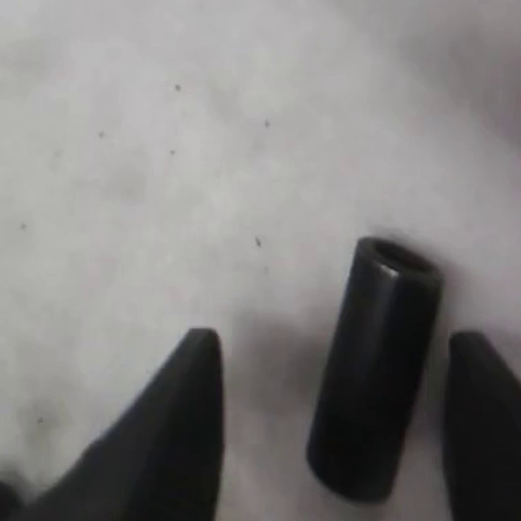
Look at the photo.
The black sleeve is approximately 1.6 centimetres in width.
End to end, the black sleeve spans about 4.4 centimetres.
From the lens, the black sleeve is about 11.1 centimetres away.
